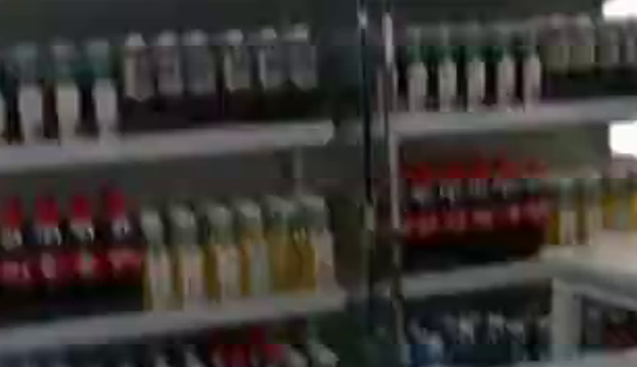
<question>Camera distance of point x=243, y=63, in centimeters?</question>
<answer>approx. 145.5 centimeters</answer>
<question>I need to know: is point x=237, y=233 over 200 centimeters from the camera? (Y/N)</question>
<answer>N</answer>
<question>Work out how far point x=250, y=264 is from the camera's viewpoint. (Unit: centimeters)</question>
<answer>approx. 141.8 centimeters</answer>
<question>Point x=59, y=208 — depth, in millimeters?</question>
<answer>approx. 1305 millimeters</answer>
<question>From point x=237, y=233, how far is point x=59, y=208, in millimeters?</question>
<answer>approx. 364 millimeters</answer>
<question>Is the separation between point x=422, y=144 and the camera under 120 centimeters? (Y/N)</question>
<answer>N</answer>
